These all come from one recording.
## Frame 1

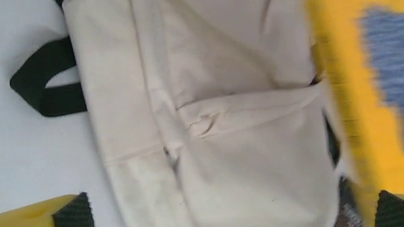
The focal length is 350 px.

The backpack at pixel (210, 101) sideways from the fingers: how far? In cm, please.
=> left 2.0
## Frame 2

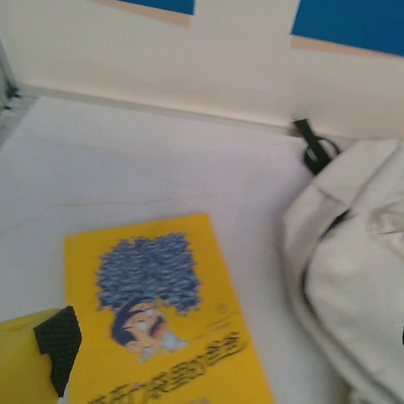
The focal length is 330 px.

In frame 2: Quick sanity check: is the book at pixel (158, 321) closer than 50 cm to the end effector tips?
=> Yes
